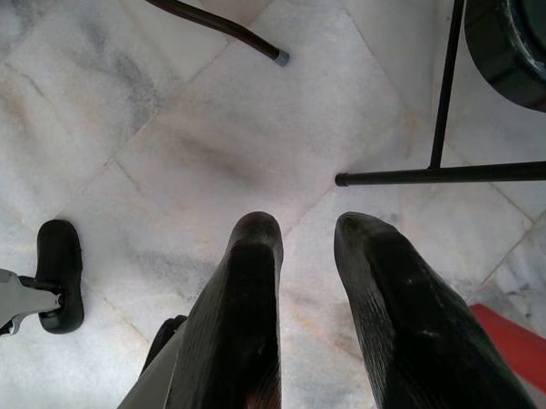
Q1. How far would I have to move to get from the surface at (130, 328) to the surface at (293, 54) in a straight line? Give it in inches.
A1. approx. 22.5 inches

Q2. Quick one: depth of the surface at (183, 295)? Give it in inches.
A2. approx. 25.6 inches

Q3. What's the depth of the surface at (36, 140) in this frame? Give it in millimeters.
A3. approx. 651 millimeters

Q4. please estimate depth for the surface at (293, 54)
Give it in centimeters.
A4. approx. 66.4 centimeters

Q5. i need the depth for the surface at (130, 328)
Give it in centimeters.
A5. approx. 64.5 centimeters

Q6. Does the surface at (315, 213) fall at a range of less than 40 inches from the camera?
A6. yes

